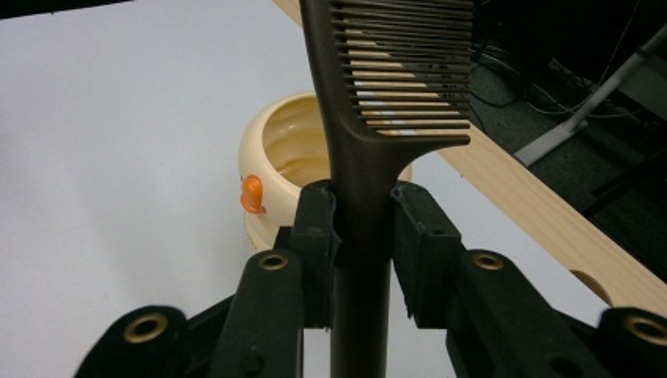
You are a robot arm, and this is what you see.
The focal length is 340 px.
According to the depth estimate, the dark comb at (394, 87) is 9 centimeters from the camera.
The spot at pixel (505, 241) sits 29 centimeters from the camera.
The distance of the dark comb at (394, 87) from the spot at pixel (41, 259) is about 26 centimeters.
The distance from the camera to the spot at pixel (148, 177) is 28 centimeters.
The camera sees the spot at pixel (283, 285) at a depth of 6 centimeters.
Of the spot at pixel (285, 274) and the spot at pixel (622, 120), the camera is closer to the spot at pixel (285, 274).
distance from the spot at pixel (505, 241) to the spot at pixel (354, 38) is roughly 26 centimeters
